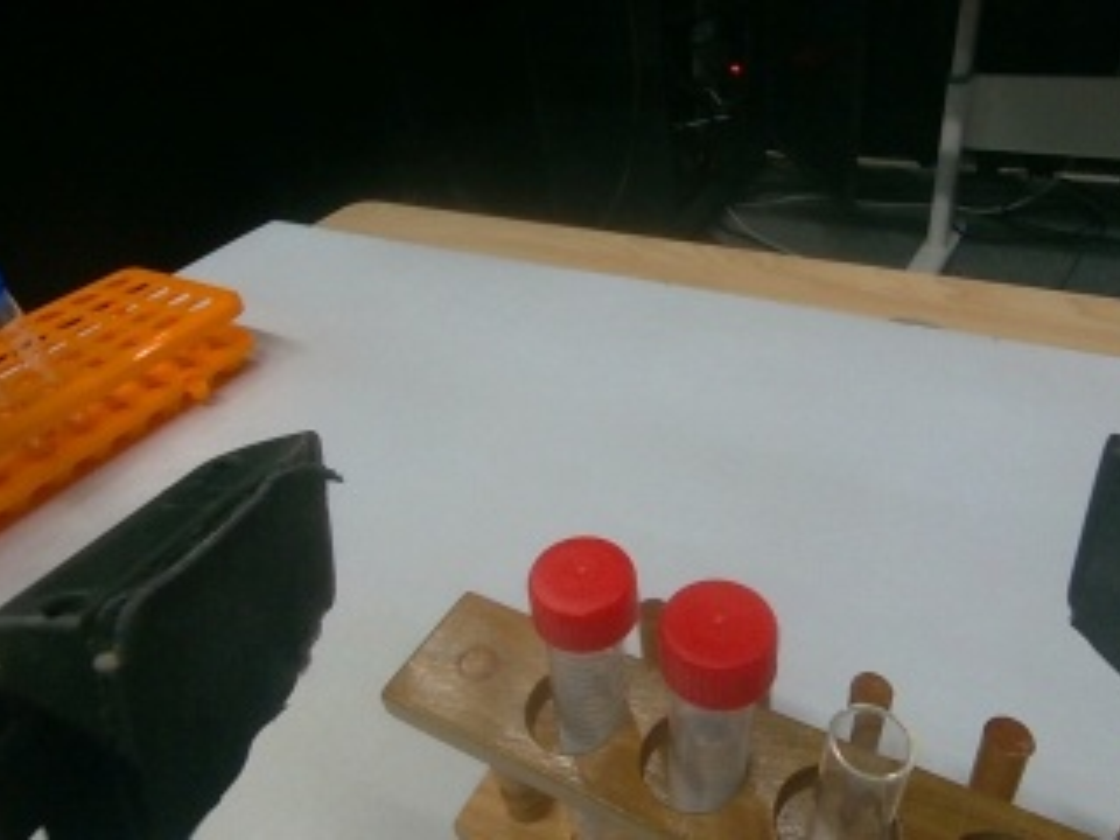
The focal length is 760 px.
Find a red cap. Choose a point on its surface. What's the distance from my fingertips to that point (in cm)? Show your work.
Where the fingertips would meet: at (681, 463), depth ≈ 11.2 cm
Red cap: at (719, 624), depth ≈ 13.0 cm
Ahead = object depth - fingertip depth = 13.0 - 11.2 = 1.8 cm
Right of the fingertips ≈ 0.8 cm
Down from the fingertips ≈ 2.9 cm
Distance = √(ahead² + right² + down²) = √(1.8² + 0.8² + 2.9²) = 3.5 cm
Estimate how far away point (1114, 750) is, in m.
0.233
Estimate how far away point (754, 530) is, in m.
0.322
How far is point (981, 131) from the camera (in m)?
1.570
